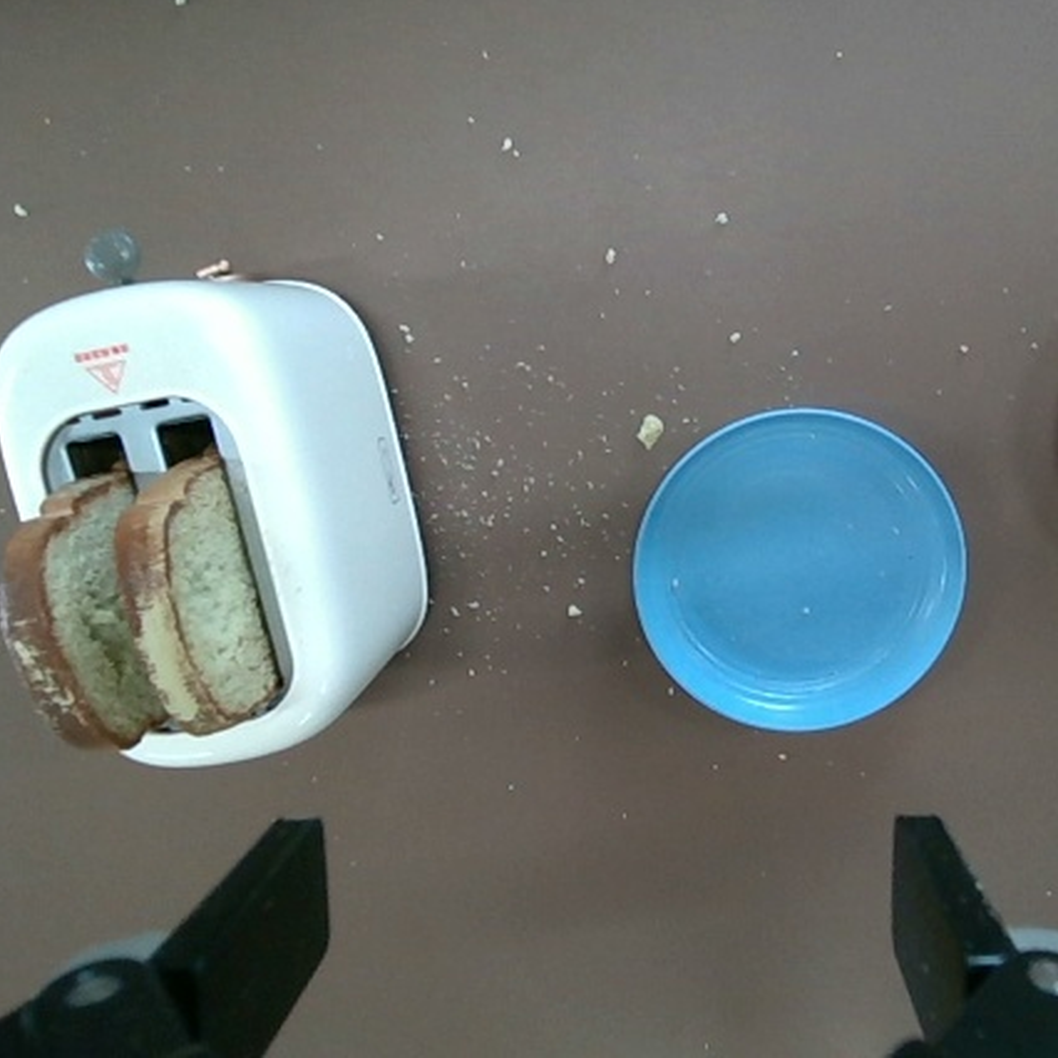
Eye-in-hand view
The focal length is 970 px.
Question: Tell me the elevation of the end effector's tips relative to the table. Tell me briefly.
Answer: The drop is 42.7 centimeters.

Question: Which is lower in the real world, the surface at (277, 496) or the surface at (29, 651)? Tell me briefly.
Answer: It's the surface at (277, 496).

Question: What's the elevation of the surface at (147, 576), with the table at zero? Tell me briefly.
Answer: It's 23.1 centimeters up.

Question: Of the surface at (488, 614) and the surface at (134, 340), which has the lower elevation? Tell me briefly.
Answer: It's the surface at (488, 614).

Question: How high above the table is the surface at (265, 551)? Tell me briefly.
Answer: Its height is 16.0 centimeters.

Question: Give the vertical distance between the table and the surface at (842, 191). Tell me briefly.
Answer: Its height is 0.0 centimeters.

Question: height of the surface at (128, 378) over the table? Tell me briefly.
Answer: Its height is 16.2 centimeters.

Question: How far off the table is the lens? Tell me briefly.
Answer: It's 57.9 centimeters up.

